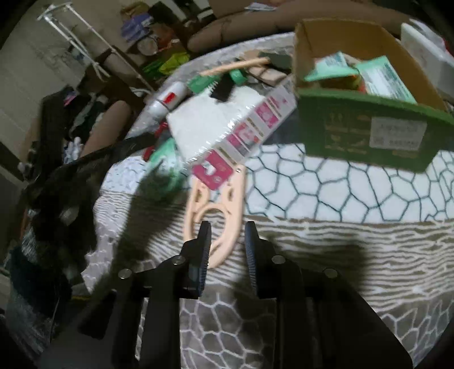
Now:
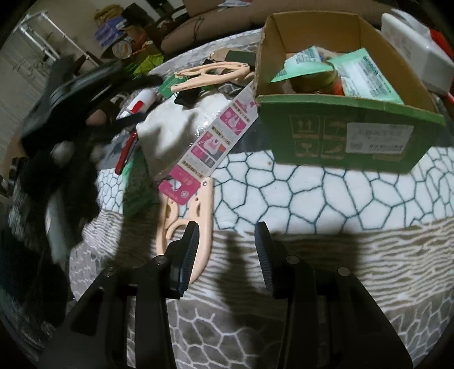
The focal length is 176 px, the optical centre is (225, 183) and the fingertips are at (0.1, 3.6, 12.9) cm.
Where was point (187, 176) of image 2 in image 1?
[221, 163]
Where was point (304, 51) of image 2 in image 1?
[332, 55]
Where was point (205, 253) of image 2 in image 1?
[234, 237]
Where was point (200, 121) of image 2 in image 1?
[234, 113]
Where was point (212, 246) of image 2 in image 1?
[242, 230]
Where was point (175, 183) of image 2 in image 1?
[209, 168]
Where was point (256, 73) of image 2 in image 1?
[292, 71]
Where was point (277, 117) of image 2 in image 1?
[312, 109]
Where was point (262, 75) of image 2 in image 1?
[297, 73]
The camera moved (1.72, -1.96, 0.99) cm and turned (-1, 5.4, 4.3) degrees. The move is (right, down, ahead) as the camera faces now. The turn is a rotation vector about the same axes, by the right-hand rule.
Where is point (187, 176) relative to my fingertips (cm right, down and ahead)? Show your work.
In image 1: (221, 163)
Lens distortion: small
With the camera's turn undone = (221, 163) rotated by (1, -5.4, -4.3) degrees = (203, 161)
Disparity in x = 203 - 187 = 16 px
Pixels from centre = 203 - 225 = -22 px
Depth = (focal length * move right - pixels from centre * move ahead) / disparity = (176 * 1.72 - (-22) * 0.99) / 16 = (302.72 - (-21.78)) / 16 = 324.5 / 16 = 20.3 cm
Right of the camera ~ -4.5 cm
Down from the camera ~ -0.7 cm
From the fingertips = (right, down, depth) - fingertips = (-4.5, -0.7, 20.3) - (0.1, 3.6, 12.9) = (-4.6, -4.3, 7.4) cm
If I closed now, would that point be between the fingertips? no
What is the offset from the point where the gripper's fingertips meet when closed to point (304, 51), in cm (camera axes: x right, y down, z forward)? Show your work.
In image 1: (332, 55)
Lens distortion: too large to triangulate
Estimated depth ~ 15.7 cm
Right of the camera ~ 9.9 cm
Down from the camera ~ -16.4 cm
From the fingertips = (right, down, depth) - fingertips = (9.9, -16.4, 15.7) - (0.1, 3.6, 12.9) = (9.8, -20.0, 2.8) cm
If I closed now, would that point be between the fingertips? no
